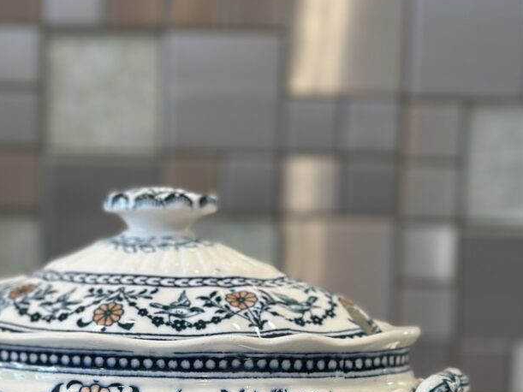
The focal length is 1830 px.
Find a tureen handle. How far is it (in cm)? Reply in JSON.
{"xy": [159, 210], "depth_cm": 63.2}
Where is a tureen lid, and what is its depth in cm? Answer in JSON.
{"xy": [157, 289], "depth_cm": 61.0}
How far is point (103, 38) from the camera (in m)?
0.835
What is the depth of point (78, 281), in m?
0.622
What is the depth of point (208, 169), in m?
0.841
